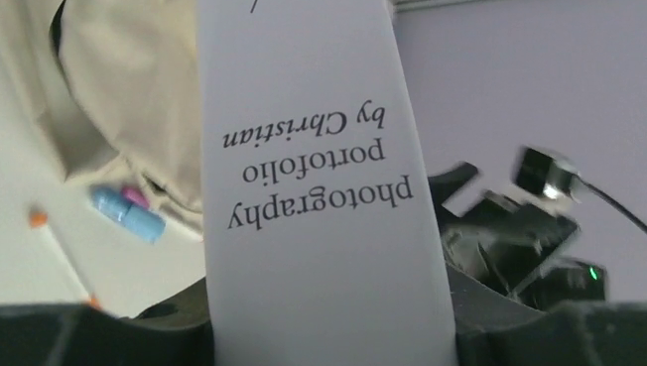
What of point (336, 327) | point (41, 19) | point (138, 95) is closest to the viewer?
point (336, 327)

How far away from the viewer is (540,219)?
1.103ft

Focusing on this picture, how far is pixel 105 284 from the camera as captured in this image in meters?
0.432

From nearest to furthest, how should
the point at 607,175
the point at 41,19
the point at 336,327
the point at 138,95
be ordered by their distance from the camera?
1. the point at 336,327
2. the point at 41,19
3. the point at 138,95
4. the point at 607,175

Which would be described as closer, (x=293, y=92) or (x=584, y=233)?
(x=293, y=92)

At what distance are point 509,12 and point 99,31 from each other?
0.799m

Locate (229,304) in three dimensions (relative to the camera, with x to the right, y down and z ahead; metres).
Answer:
(-0.016, 0.021, 0.076)

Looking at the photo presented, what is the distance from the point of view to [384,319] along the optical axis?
0.071 meters

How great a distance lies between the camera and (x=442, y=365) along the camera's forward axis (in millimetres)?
69

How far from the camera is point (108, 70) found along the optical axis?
0.365 meters

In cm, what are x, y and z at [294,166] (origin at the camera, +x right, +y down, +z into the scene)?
(-0.5, -0.3, 7.9)

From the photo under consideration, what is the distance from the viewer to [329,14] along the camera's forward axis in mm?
85

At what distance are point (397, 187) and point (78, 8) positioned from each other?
0.379m

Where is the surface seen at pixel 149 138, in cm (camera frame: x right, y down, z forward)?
(-16.1, -4.2, 40.1)

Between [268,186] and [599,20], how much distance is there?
931mm

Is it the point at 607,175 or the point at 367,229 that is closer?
the point at 367,229

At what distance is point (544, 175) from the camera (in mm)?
377

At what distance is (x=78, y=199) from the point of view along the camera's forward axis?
0.405 m

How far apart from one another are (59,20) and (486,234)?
0.375 metres

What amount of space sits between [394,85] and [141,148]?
36.0cm

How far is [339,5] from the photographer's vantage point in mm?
85

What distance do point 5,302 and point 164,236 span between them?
15.4 cm

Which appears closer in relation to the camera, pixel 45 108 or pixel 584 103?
pixel 45 108
